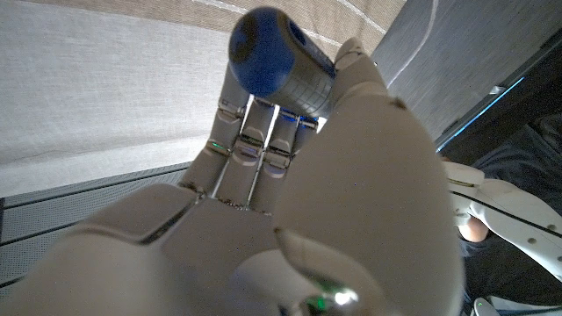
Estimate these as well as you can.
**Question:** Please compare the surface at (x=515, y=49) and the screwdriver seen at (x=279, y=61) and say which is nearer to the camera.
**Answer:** screwdriver seen at (x=279, y=61)

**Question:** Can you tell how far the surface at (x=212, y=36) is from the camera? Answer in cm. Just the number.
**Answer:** 49.3

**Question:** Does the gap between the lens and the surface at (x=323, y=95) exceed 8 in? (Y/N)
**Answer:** N

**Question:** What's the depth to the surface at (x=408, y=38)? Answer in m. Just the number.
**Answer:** 1.631

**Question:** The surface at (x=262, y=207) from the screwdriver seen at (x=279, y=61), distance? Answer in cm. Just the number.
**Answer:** 6.8

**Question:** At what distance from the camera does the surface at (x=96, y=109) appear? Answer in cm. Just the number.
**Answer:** 47.3

